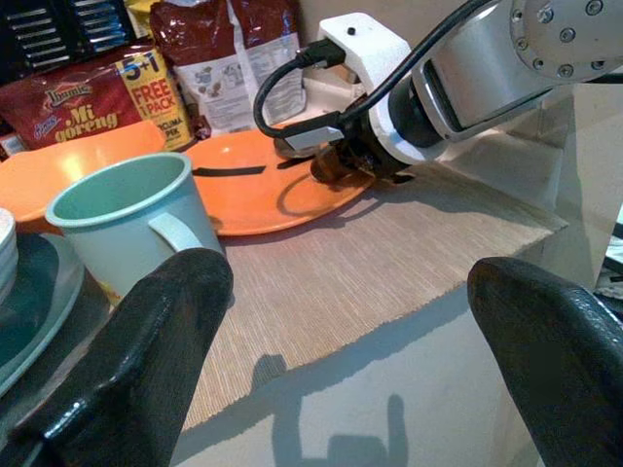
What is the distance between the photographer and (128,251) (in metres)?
0.209

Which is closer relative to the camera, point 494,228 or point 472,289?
point 472,289

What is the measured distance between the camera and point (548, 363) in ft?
0.232

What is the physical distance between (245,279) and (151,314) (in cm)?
19.6

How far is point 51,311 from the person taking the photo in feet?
0.784

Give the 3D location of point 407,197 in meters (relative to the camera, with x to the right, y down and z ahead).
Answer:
(0.070, -0.029, 0.305)

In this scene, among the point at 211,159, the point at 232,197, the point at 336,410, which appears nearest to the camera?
the point at 336,410

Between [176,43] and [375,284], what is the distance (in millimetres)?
380

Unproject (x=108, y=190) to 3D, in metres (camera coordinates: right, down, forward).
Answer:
(-0.134, -0.029, 0.257)

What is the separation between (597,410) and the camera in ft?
0.197

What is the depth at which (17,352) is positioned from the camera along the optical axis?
224 mm

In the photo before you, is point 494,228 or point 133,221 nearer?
point 133,221

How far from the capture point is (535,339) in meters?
0.074

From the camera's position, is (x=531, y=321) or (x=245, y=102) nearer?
(x=531, y=321)

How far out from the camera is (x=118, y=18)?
0.577m

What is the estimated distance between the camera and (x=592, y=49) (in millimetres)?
153

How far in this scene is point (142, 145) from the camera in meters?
0.403

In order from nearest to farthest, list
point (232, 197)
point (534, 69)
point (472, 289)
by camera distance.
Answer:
point (472, 289) → point (534, 69) → point (232, 197)

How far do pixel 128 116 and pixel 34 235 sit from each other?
0.211 m

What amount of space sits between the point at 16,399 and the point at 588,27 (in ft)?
1.042

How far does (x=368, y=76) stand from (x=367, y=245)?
108 mm

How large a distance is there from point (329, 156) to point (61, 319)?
0.211 m

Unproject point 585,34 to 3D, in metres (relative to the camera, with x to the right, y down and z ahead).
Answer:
(0.103, -0.077, 0.151)
